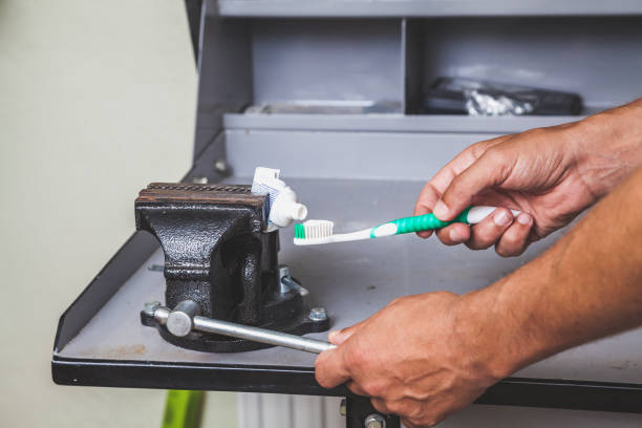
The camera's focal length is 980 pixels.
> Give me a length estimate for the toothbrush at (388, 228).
187 mm
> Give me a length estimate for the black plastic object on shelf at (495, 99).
185 mm
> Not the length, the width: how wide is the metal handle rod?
9 mm
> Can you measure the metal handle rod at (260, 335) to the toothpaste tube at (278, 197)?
107 mm
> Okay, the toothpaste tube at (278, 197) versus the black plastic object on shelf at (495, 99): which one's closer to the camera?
the toothpaste tube
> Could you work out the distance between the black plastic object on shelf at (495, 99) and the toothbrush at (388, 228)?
417 mm
